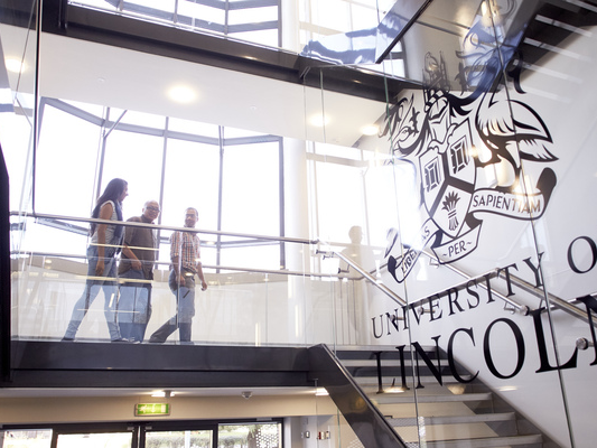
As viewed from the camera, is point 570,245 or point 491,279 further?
point 491,279

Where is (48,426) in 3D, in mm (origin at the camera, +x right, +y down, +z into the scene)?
(-3382, 2745, 7153)

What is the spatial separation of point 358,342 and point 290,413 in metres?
4.11

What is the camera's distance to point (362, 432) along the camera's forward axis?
3.53 meters

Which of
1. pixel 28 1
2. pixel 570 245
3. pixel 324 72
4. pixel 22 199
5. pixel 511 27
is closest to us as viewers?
pixel 570 245

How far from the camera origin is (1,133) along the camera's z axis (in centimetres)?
279

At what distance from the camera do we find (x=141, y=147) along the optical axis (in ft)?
35.0

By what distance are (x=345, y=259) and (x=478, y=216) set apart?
181 cm

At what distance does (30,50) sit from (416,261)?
2821mm

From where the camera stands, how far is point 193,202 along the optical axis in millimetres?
10633

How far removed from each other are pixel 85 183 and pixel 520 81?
9043 mm

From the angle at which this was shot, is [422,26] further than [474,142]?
Yes

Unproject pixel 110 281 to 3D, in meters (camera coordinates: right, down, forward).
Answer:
(-1.84, 0.57, 5.14)

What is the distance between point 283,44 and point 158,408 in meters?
5.69

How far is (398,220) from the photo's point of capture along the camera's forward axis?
340 cm

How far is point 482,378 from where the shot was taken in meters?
2.44

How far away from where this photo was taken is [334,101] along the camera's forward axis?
5086mm

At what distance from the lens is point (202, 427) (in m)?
7.87

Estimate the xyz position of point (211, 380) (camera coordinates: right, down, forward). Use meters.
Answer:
(-0.83, 1.49, 4.96)

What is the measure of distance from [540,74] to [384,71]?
5.31ft

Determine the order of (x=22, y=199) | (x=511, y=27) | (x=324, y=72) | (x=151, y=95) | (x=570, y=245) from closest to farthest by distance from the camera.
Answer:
1. (x=570, y=245)
2. (x=511, y=27)
3. (x=22, y=199)
4. (x=324, y=72)
5. (x=151, y=95)

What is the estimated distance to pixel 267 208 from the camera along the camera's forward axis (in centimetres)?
1074

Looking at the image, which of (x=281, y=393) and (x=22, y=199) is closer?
(x=22, y=199)
